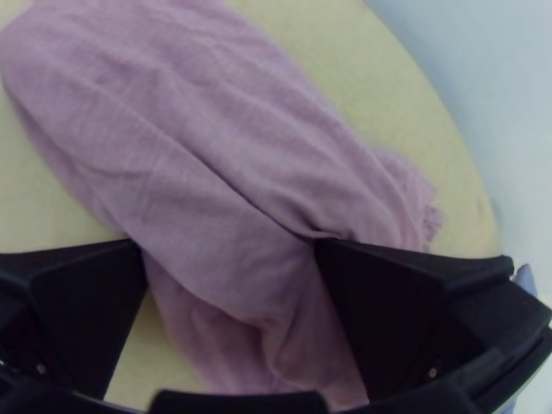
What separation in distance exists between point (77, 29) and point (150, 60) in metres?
0.046

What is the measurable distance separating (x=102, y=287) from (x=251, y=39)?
0.126 meters

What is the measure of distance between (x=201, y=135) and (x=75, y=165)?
0.173ft

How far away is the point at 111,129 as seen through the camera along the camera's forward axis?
3.24 inches

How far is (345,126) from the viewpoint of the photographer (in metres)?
0.125

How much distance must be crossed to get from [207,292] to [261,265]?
2.4cm

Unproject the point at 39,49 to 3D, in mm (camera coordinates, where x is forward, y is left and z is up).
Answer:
(66, 107, 70)

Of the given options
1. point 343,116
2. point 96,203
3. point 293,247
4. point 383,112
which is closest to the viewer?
point 96,203

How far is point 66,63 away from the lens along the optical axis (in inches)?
2.89

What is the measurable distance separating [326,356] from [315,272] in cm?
4.8

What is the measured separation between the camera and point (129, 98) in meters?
0.087

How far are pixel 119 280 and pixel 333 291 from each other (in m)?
0.079

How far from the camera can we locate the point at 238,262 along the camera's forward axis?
9.9 centimetres

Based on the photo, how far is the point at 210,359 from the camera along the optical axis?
10.0 cm

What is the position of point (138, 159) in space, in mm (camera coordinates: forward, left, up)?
(85, 50, 17)

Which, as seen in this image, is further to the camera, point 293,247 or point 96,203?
point 293,247

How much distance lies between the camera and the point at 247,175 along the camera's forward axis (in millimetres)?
102

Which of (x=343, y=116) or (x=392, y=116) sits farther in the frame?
(x=392, y=116)

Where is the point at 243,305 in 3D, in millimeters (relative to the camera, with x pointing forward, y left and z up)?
(101, 12, -40)

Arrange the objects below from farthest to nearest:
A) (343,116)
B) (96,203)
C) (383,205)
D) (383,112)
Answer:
(383,112), (343,116), (383,205), (96,203)

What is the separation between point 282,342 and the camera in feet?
0.361

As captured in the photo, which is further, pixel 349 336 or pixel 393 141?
pixel 393 141

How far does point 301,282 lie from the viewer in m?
0.112
